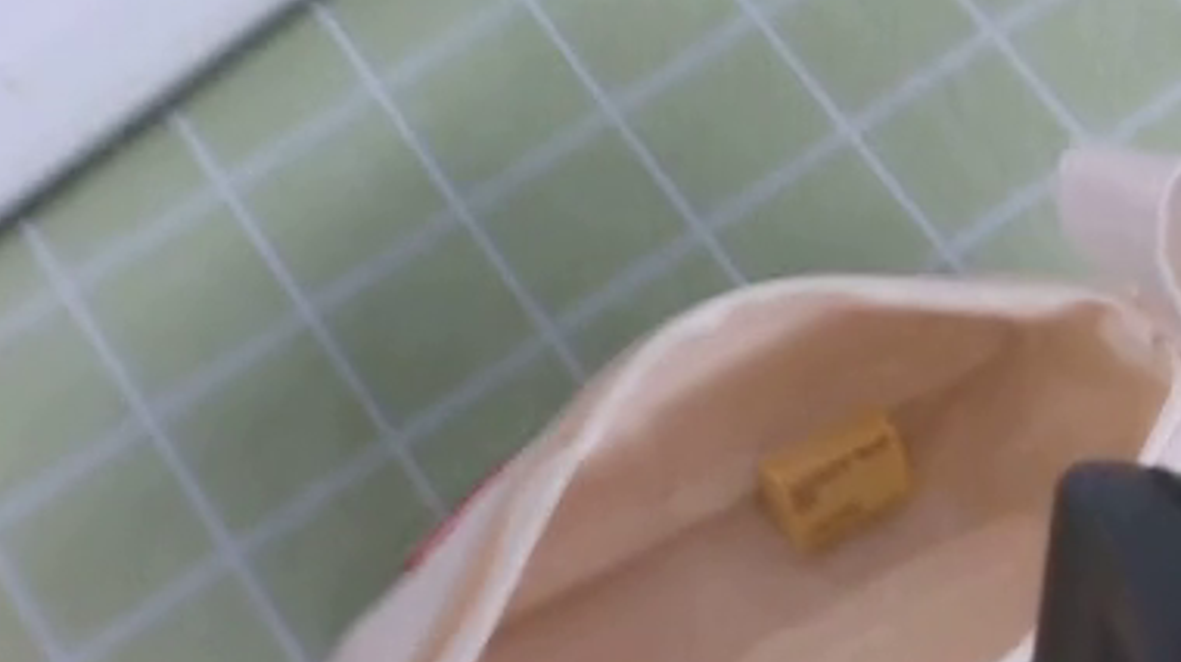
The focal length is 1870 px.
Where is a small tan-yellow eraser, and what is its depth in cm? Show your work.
Location: (837, 483)
Opposite edges: (768, 517), (910, 454)
Size in the image = sqrt((910 - 768)^2 + (517 - 454)^2) = 155 px
Actual size ≈ 3.9 cm
Distance from the camera = focal length * actual size / size in the image = 1870 * 3.9 / 155 = 47.1 cm
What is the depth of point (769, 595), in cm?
46.6
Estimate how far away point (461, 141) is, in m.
0.535
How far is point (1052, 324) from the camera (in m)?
0.463
